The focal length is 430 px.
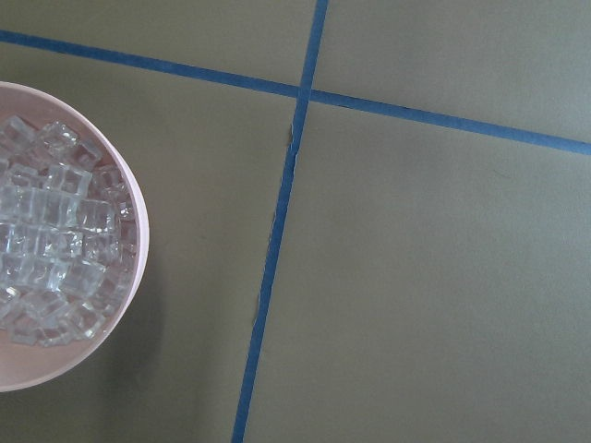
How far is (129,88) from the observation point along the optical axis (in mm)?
367

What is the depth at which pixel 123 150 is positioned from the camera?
0.367m

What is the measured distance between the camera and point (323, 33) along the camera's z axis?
14.55 inches

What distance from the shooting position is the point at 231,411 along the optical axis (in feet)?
1.219

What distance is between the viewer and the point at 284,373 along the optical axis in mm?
372

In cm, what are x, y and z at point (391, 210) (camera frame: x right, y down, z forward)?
(8.3, -0.8, 37.2)

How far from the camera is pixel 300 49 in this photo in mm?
369

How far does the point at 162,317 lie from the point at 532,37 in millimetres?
404

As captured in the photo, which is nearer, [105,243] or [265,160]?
[105,243]

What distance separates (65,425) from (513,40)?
515 mm

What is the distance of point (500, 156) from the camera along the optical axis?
1.223 feet

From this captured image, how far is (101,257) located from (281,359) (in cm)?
17.1

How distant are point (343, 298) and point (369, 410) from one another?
0.101 metres

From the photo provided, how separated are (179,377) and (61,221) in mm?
164

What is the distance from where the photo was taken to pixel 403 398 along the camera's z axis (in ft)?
1.225

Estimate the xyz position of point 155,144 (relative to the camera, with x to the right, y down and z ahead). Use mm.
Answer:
(-121, -65, 368)

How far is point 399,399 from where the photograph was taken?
0.373 meters

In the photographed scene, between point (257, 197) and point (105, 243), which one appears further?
point (257, 197)

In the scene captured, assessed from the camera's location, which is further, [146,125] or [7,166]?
[146,125]

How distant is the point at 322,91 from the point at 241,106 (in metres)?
0.071

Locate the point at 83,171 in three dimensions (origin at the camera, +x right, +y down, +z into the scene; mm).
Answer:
(-160, -37, 321)
